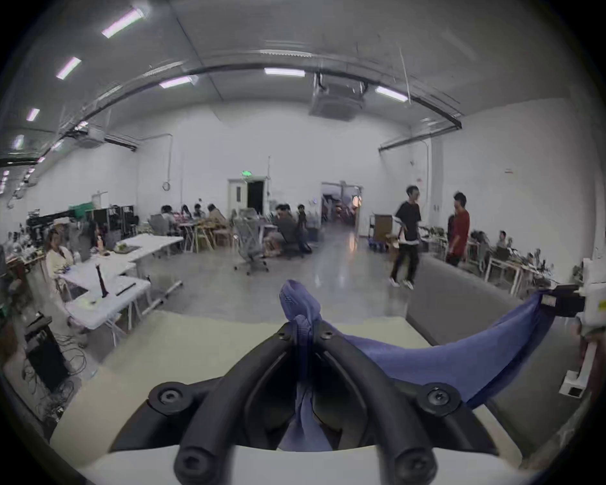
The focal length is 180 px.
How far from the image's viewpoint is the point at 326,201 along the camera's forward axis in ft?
22.845

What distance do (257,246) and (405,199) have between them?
7004 millimetres

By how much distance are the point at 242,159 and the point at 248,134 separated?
3.283 feet

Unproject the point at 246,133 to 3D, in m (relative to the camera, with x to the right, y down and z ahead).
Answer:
(-2.078, -4.010, 5.782)

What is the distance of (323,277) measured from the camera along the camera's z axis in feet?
10.665

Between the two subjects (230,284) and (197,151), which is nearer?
(230,284)

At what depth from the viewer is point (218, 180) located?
6.018m

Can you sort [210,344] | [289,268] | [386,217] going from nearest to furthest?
[210,344] → [289,268] → [386,217]

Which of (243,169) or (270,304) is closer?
(270,304)

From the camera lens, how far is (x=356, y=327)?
113.5 centimetres

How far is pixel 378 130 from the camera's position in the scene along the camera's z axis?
20.829ft

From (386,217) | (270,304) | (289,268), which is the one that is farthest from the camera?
(386,217)

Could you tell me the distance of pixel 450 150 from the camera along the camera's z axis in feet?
17.045

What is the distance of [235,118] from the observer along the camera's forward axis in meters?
5.554

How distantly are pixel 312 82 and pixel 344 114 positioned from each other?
274.6 cm

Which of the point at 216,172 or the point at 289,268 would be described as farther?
the point at 216,172

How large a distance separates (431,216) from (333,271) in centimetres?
541.2

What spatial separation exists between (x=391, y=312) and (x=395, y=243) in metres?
2.511

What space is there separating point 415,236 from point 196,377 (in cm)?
310.7

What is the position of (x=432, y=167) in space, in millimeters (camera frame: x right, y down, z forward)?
(5134, -2973, 5732)

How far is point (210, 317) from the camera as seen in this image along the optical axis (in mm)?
1817

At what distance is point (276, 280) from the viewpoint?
3.027 m

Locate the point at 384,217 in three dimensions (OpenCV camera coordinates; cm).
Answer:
(242.3, -75.2, 510.9)
